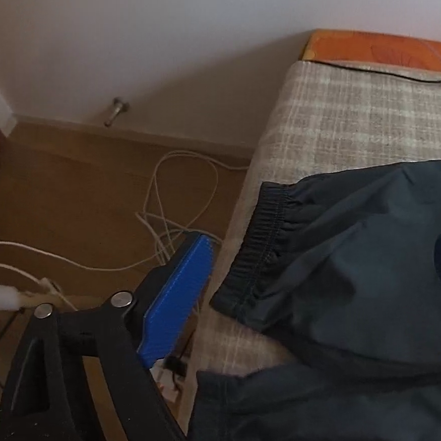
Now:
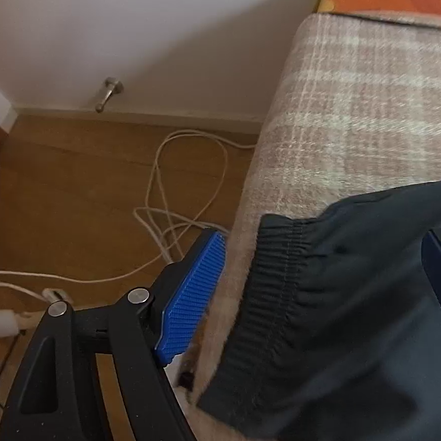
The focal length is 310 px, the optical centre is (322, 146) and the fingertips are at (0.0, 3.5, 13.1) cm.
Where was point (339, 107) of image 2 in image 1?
[313, 123]
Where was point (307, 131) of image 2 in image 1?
[291, 137]
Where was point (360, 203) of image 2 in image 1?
[322, 176]
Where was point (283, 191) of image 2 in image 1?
[275, 171]
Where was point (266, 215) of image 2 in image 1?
[265, 182]
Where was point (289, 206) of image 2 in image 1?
[279, 180]
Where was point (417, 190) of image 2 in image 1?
[358, 171]
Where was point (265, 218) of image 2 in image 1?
[264, 184]
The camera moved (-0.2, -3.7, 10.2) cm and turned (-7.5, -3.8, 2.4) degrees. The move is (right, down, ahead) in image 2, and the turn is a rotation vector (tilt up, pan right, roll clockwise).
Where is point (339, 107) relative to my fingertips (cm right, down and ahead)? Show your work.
Match in image 1: (313, 123)
Lens distortion: small
Corrected for the turn = (313, 123) rotated by (7.5, 3.8, -2.4) degrees = (332, 82)
Parallax in y = 82 - 107 = -25 px
Pixels from centre = 82 - 146 = -64 px
Depth = (focal length * move down - pixels from centre * move ahead) / parallax = (310 * (-3.7) - (-64) * 10.2) / (-25) = (-1147 - (-652.8)) / (-25) = -494.2 / (-25) = 19.8 cm
Right of the camera = (x - centre x) * depth / focal length = (339 - 322) * 19.8 / 310 = 1.1 cm
Down from the camera = (y - centre y) * depth / focal length = (107 - 146) * 19.8 / 310 = -2.5 cm
From the fingertips = (right, down, depth) - fingertips = (1.1, -2.5, 19.8) - (0.0, 3.5, 13.1) = (1.1, -6.0, 6.7) cm
Between the fingers? no
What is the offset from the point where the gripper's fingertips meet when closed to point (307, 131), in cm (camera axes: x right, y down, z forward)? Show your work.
Match in image 1: (291, 137)
Lens distortion: small
Corrected for the turn = (291, 137) rotated by (7.5, 3.8, -2.4) degrees = (310, 97)
Parallax in y = 97 - 131 = -34 px
Pixels from centre = 97 - 146 = -49 px
Depth = (focal length * move down - pixels from centre * move ahead) / parallax = (310 * (-3.7) - (-49) * 10.2) / (-34) = (-1147 - (-499.8)) / (-34) = -647.2 / (-34) = 19.0 cm
Right of the camera = (x - centre x) * depth / focal length = (307 - 322) * 19.0 / 310 = -0.9 cm
Down from the camera = (y - centre y) * depth / focal length = (131 - 146) * 19.0 / 310 = -0.9 cm
From the fingertips = (right, down, depth) - fingertips = (-0.9, -0.9, 19.0) - (0.0, 3.5, 13.1) = (-0.9, -4.4, 5.9) cm
Between the fingers? no
